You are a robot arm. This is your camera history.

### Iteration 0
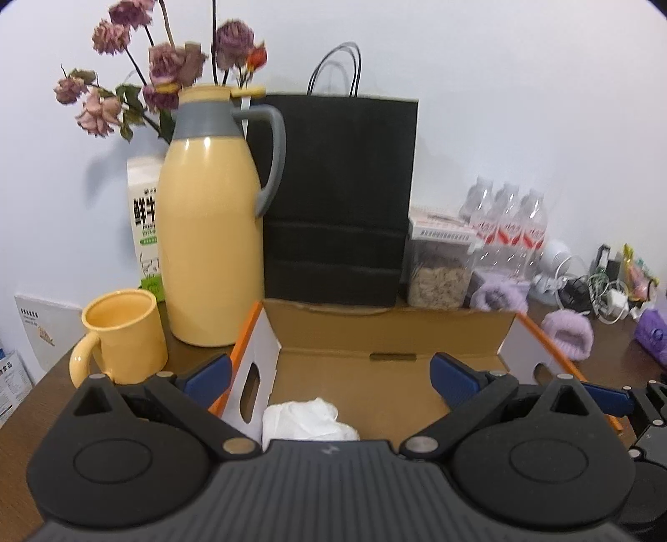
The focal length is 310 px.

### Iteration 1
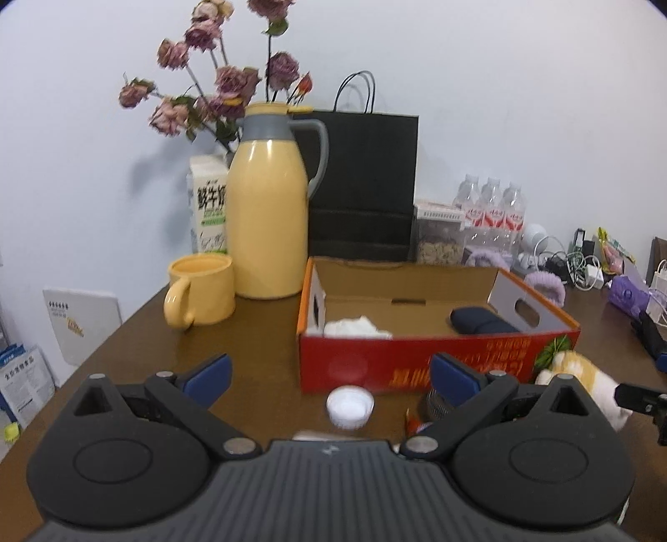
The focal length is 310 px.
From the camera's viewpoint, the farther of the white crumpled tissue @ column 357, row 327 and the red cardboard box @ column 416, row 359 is the white crumpled tissue.
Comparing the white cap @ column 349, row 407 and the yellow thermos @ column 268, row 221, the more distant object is the yellow thermos.
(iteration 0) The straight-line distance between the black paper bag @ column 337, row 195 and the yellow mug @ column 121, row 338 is 13.4 inches.
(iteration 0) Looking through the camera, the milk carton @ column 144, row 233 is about 15.6 inches away.
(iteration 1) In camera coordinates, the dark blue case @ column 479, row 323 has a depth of 14.6 inches.
